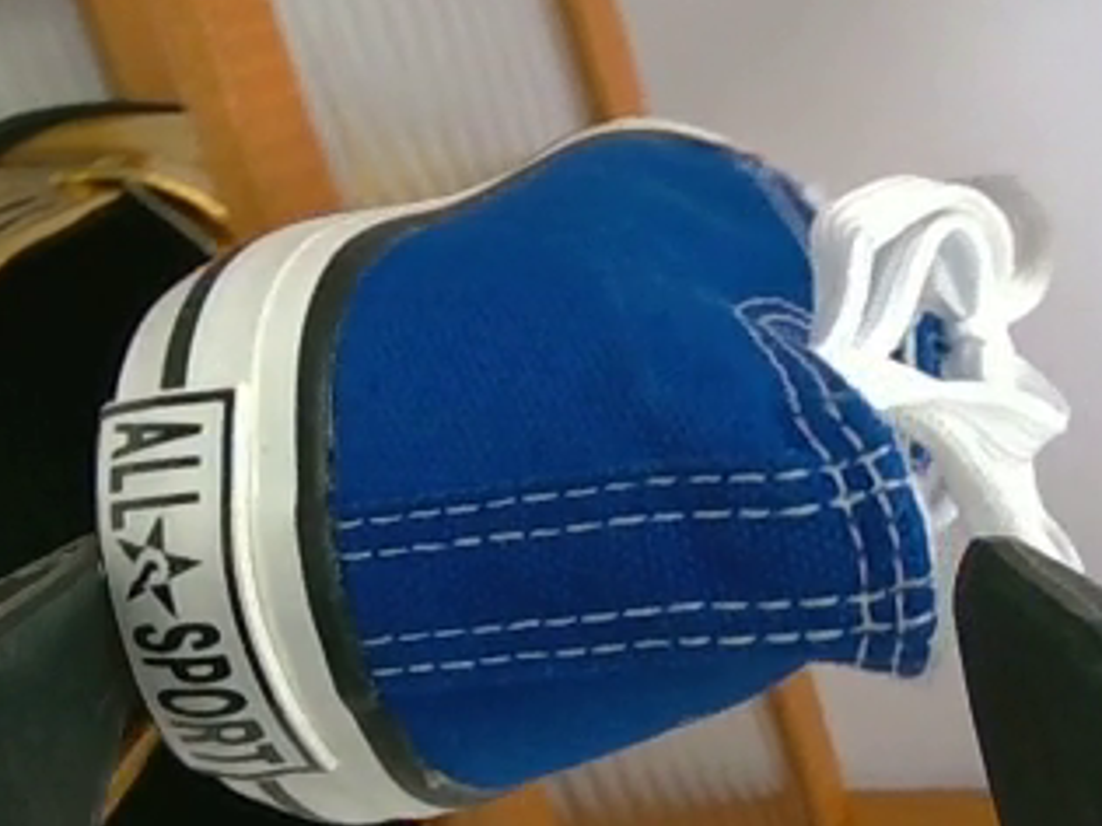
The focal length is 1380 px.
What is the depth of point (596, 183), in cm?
15.5
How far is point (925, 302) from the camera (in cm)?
15.0
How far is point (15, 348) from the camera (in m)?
0.213
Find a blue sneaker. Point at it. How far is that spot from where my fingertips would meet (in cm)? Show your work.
Where the fingertips would meet: at (546, 576), depth ≈ 14.9 cm
Blue sneaker: at (498, 481), depth ≈ 13.3 cm
Ahead = object depth − fingertip depth = 13.3 − 14.9 = -1.6 cm
Right of the fingertips ≈ -0.4 cm
Down from the fingertips ≈ -1.1 cm
Total distance = √(ahead² + right² + down²) = √((-1.6)² + (-0.4)² + (-1.1)²) = 2.0 cm
